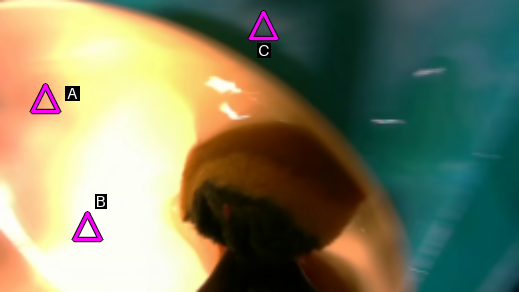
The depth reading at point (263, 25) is 0.08 meters.
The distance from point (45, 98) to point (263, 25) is 0.08 meters.
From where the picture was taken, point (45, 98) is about 0.10 meters away.
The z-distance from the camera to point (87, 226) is 0.12 meters.
